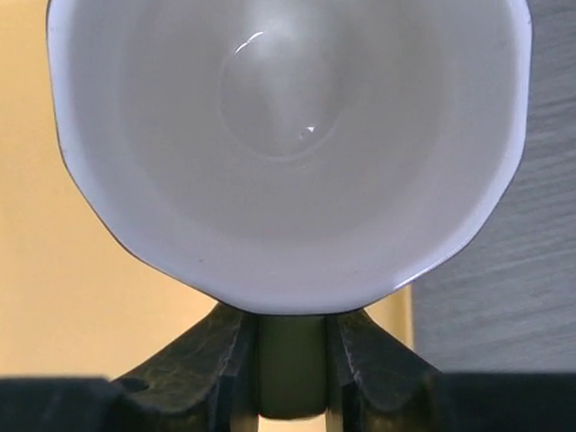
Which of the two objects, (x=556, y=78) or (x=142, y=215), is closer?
(x=142, y=215)

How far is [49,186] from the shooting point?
20.8 cm

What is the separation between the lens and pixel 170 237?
0.10 m

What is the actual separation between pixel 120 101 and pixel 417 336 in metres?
0.16

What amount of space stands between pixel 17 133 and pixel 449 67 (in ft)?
0.55

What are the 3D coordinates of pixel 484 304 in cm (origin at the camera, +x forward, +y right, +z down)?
(21.6, 8.1, 3.6)

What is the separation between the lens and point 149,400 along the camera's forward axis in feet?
0.21

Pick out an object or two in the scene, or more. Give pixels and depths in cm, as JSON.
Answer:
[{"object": "pale yellow cup", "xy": [286, 105], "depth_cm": 12.3}]

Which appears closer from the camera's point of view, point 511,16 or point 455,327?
point 511,16

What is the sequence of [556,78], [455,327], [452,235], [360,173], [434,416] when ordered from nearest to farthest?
1. [434,416]
2. [452,235]
3. [360,173]
4. [556,78]
5. [455,327]

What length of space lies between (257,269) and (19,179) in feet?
0.49

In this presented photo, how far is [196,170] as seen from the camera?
110 mm

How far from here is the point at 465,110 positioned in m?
0.10

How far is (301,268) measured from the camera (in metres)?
0.10

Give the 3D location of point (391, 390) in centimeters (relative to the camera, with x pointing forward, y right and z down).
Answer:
(7.0, 1.4, 2.3)

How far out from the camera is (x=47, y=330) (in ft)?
0.72

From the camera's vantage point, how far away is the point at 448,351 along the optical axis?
221 mm

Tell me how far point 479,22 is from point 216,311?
7.7 cm
